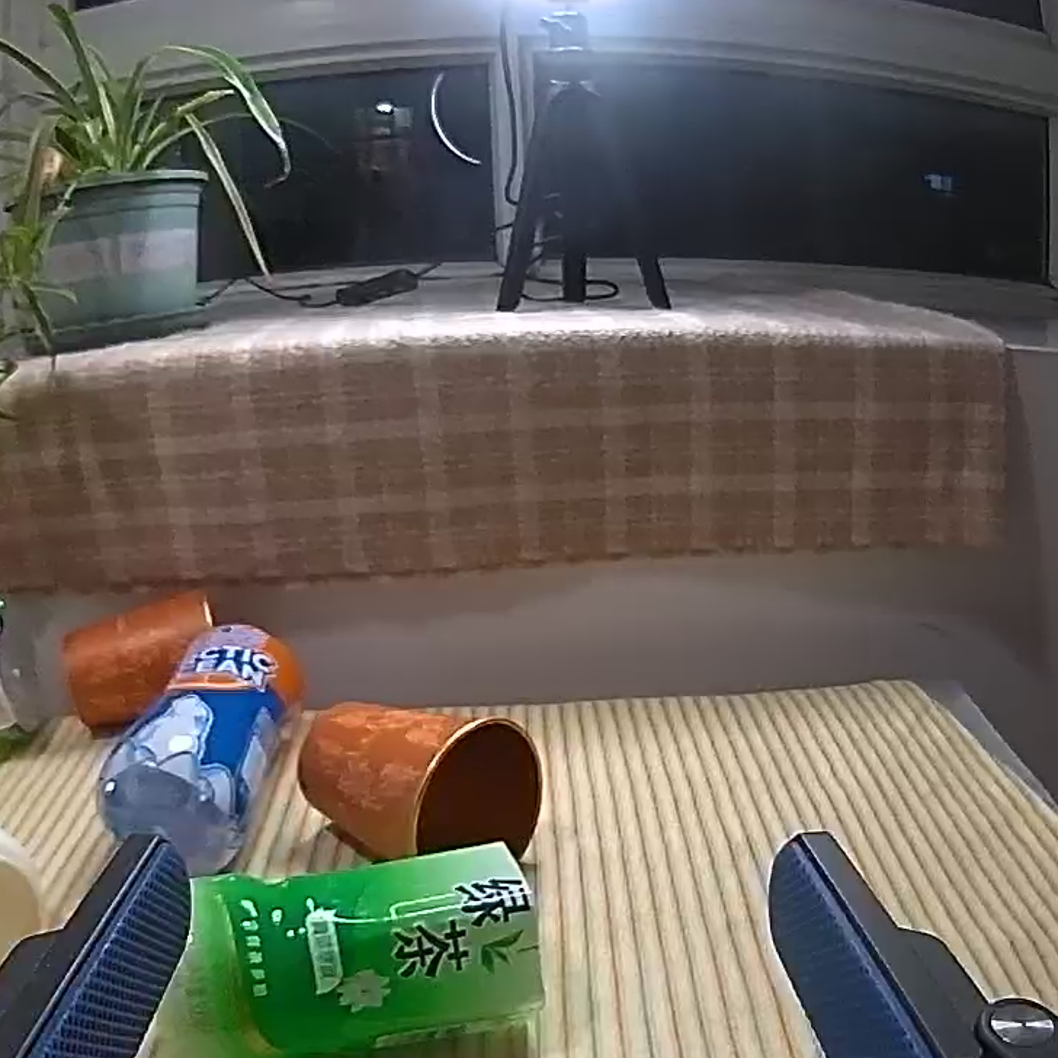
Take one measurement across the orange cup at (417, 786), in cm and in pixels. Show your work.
Real size ~ 10.0 cm
Endpoints: (297, 775), (543, 798)
Size in the image = sqrt((543 - 297)**2 + (798 - 775)**2) = 247 px
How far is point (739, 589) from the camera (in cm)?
49.5
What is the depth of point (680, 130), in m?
1.08
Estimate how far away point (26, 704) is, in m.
0.44
